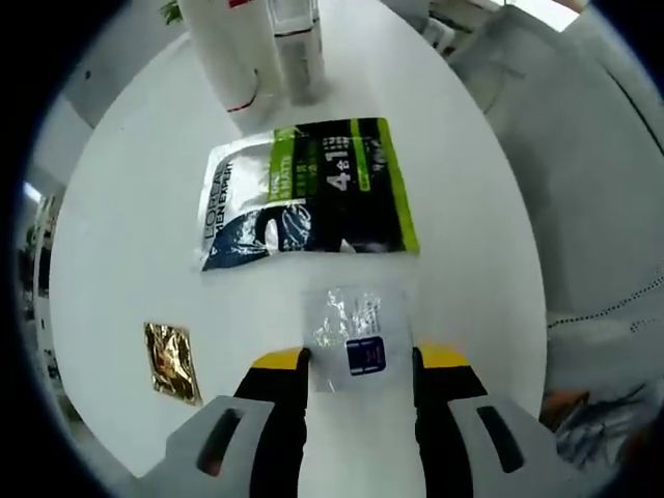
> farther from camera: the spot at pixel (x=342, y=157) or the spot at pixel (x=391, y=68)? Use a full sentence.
Seen from the camera, of the spot at pixel (x=342, y=157) and the spot at pixel (x=391, y=68) the further one is the spot at pixel (x=391, y=68).
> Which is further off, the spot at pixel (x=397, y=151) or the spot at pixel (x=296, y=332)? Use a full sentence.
Ranking the spot at pixel (x=397, y=151) and the spot at pixel (x=296, y=332) by depth, the farther comes out as the spot at pixel (x=397, y=151).
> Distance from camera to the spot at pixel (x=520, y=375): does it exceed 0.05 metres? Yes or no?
Yes
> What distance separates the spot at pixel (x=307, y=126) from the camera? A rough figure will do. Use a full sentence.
Measured from the camera, the spot at pixel (x=307, y=126) is 0.16 metres away.
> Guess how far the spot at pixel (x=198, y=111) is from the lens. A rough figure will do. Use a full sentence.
As far as I can tell, the spot at pixel (x=198, y=111) is 0.17 metres from the camera.
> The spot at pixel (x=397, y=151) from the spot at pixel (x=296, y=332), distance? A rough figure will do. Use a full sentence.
The vector from the spot at pixel (x=397, y=151) to the spot at pixel (x=296, y=332) has a length of 0.15 metres.
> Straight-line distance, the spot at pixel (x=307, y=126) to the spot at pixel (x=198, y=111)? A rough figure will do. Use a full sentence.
The spot at pixel (x=198, y=111) lies at a distance from the spot at pixel (x=307, y=126) of about 0.17 metres.
